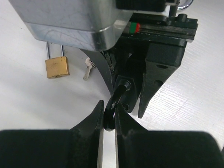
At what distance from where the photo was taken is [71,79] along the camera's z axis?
0.199 m

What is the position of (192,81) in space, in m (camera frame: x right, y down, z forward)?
(0.114, -0.004, 0.198)

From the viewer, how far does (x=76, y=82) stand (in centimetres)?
19.9

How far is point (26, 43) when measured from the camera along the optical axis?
20.2cm

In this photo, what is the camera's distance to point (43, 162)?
0.097ft

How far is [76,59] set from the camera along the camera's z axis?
0.200 meters

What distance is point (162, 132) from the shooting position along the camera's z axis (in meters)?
0.034

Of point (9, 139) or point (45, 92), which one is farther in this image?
point (45, 92)

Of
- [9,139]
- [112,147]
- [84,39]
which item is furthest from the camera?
[112,147]

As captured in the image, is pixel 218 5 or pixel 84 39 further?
pixel 218 5

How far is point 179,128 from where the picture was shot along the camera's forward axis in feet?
0.638

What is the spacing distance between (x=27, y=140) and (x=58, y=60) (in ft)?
0.565

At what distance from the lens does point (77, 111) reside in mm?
197

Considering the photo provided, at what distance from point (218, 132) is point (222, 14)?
0.170 metres

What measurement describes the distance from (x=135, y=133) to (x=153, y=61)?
7.3 cm

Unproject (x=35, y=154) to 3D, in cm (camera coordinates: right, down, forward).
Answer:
(-1.7, 1.5, 3.0)

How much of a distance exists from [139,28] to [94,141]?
8.4 cm
